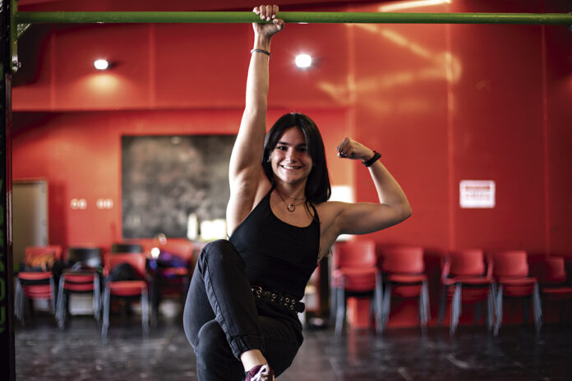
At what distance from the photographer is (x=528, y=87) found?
5879 mm

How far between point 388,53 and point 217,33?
207cm

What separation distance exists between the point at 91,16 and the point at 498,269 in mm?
5101

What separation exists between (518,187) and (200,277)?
525 centimetres

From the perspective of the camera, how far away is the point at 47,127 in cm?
692

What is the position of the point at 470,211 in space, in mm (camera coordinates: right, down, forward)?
(2206, 251, 5828)

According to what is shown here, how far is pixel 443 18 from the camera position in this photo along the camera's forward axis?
2.11 m

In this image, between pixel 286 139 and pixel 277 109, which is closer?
pixel 286 139

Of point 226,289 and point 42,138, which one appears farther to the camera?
point 42,138

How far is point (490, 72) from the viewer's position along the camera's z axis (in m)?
5.85

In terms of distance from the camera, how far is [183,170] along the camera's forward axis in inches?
271

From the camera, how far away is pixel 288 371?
3.95 m

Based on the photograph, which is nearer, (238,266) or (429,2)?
(238,266)

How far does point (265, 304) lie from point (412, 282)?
12.8 feet

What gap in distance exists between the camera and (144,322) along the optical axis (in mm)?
5406

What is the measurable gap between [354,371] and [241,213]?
258 centimetres

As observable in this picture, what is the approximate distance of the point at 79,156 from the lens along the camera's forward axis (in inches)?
273

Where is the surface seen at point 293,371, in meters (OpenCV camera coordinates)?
(0.06, 1.46, 3.94)

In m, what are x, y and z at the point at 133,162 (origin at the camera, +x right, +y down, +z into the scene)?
(-2.15, -0.40, 6.88)

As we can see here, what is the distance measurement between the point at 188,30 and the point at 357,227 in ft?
15.2

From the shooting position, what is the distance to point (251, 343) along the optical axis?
1.49 m

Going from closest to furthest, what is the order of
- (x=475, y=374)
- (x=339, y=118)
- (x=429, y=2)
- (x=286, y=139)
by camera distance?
(x=286, y=139)
(x=475, y=374)
(x=429, y=2)
(x=339, y=118)

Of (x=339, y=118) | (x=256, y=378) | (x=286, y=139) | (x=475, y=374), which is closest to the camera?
(x=256, y=378)
